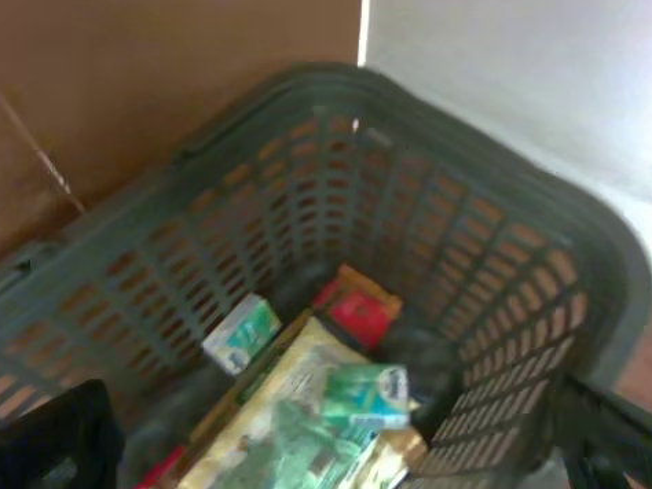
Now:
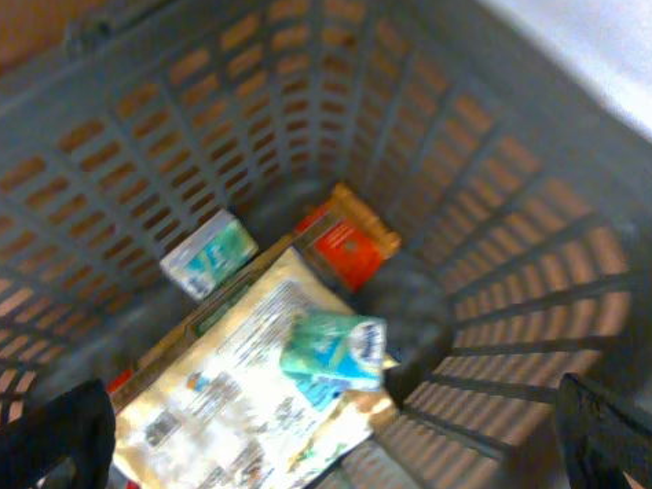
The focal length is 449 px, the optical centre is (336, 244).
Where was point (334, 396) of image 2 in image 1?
[372, 437]
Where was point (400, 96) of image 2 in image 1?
[391, 182]
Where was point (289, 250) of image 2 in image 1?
[312, 319]
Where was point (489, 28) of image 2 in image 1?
[449, 127]
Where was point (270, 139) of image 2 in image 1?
[287, 230]
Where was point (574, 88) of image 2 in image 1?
[514, 158]
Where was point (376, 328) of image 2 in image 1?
[398, 372]
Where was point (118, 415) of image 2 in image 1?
[178, 484]
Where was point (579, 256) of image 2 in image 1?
[546, 276]
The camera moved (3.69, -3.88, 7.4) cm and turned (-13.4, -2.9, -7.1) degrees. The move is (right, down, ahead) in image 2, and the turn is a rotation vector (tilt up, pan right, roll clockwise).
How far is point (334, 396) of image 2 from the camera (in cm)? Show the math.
In image 1: (372, 437)
Lens distortion: small
Without the rotation = (372, 437) rotated by (13.4, 2.9, 7.1) degrees = (375, 327)
Parallax in y = 327 - 396 = -69 px
Pixels from centre = 327 - 244 = 83 px
Depth = (focal length × move down - pixels from centre × move ahead) / parallax = (449 × (-3.88) - 83 × 7.4) / (-69) = (-1742.12 - 614.2) / (-69) = -2356.32 / (-69) = 34.1 cm
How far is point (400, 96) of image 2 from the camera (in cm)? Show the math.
In image 1: (391, 182)
Lens distortion: small
Without the rotation = (391, 182) rotated by (13.4, 2.9, 7.1) degrees = (433, 78)
Parallax in x = 433 - 400 = 33 px
Pixels from centre = 433 - 336 = 97 px
Depth = (focal length × move right - pixels from centre × move ahead) / parallax = (449 × 3.69 - 97 × 7.4) / 33 = (1656.81 - 717.8) / 33 = 939.01 / 33 = 28.5 cm
